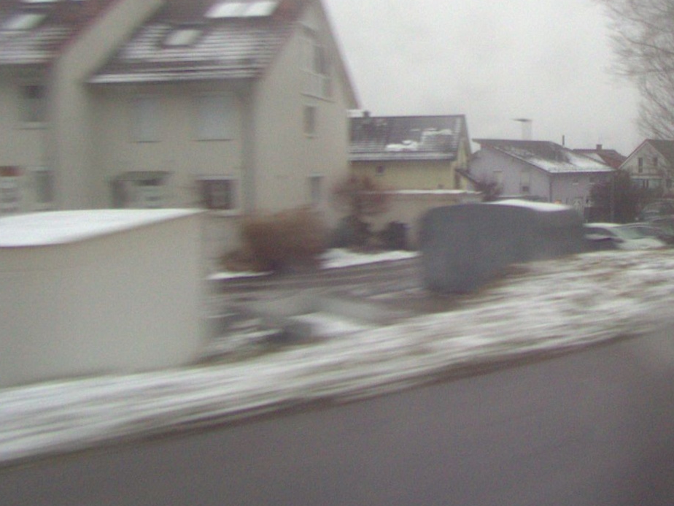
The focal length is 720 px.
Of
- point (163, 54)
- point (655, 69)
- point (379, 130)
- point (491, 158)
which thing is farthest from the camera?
point (491, 158)

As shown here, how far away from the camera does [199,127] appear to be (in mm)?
26479

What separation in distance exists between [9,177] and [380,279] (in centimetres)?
1350

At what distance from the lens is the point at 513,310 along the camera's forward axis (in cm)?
771

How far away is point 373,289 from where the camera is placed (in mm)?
20158

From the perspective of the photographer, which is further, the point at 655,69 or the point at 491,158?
the point at 491,158

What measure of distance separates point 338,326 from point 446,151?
38037 mm

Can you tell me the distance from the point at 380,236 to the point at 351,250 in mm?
2797

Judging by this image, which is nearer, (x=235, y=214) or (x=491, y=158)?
(x=235, y=214)

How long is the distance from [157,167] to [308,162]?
6.27 meters

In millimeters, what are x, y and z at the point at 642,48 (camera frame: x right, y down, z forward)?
(9685, -6230, 21480)

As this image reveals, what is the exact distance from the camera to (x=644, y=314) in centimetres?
795

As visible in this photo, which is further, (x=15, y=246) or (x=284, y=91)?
(x=284, y=91)

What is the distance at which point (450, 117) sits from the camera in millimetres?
52569

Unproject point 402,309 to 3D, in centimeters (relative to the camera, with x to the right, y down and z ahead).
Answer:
(155, 128, 1702)

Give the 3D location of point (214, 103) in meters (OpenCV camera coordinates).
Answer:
(-4.24, -5.08, 26.29)

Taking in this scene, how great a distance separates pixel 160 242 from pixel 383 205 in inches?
861

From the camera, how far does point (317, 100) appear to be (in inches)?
1236

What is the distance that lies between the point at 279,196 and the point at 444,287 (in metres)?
9.69

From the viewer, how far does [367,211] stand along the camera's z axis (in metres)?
29.5

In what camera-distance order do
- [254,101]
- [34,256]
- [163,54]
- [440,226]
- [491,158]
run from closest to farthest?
[34,256] < [440,226] < [254,101] < [163,54] < [491,158]

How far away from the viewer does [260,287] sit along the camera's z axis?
20766mm

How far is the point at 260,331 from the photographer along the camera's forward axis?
47.3ft
